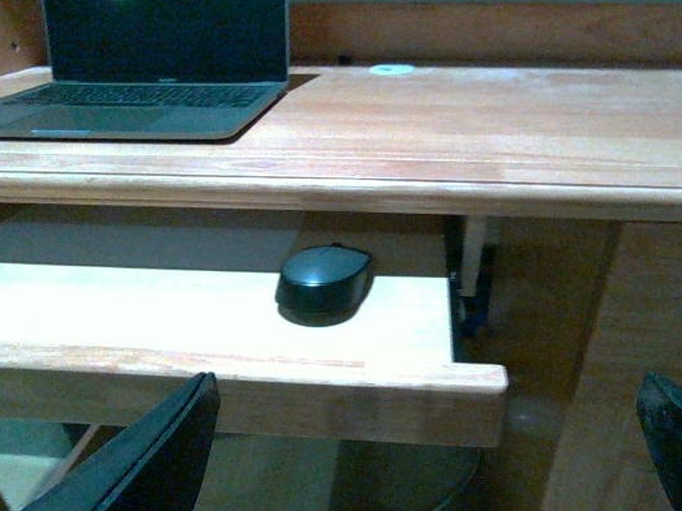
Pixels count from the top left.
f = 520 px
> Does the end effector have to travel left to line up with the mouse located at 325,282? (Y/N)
Y
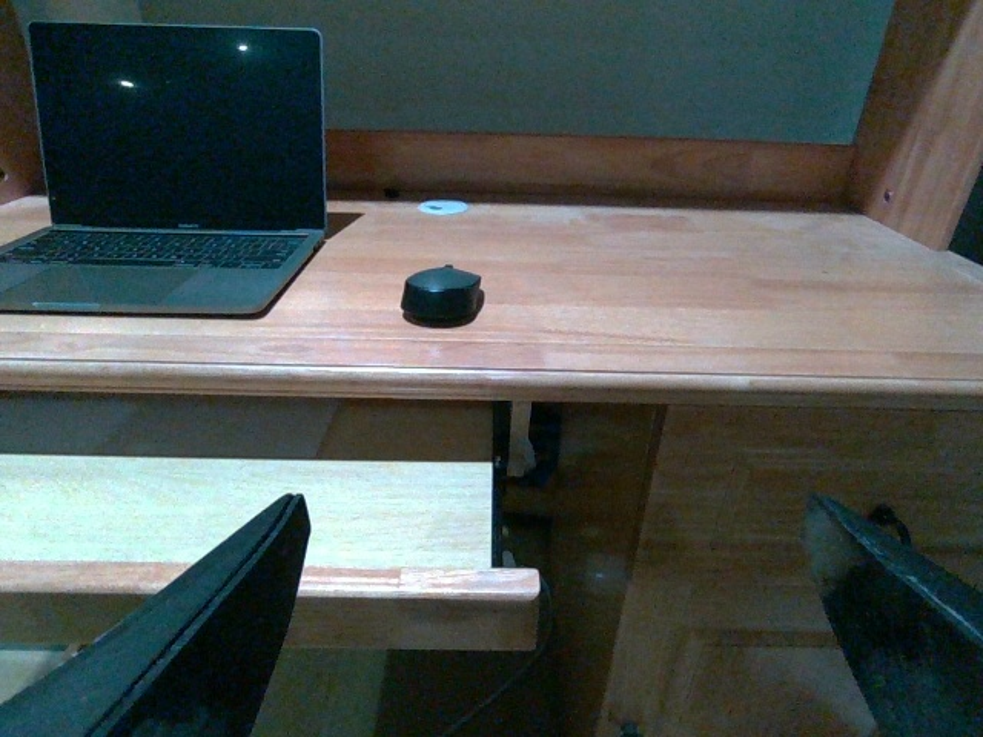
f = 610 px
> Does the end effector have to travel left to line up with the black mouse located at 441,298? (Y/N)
Y
